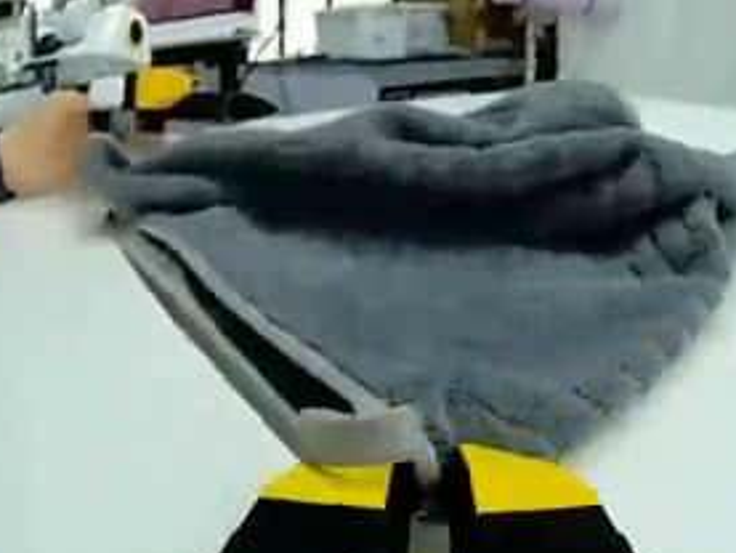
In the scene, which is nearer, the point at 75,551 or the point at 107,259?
the point at 75,551

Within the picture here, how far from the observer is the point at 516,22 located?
267.6 cm

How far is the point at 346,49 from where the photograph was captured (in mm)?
2365

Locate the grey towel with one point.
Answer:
[453,245]

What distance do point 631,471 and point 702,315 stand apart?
0.088m

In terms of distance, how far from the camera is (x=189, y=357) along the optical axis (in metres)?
0.205

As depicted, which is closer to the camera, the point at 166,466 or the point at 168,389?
the point at 166,466

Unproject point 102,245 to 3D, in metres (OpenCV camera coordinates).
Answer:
(-0.165, -0.014, 0.320)

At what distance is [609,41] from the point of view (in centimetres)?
239.0

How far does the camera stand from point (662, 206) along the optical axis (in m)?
0.233

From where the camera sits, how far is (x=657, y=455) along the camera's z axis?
139 millimetres

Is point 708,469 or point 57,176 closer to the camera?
point 708,469

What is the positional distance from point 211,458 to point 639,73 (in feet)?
9.075

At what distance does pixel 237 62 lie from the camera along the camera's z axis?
925 millimetres

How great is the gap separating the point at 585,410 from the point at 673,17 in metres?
2.679

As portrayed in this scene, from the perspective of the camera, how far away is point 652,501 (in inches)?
4.88

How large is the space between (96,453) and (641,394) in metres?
0.170

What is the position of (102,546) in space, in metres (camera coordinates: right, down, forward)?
(-0.068, 0.070, 0.119)
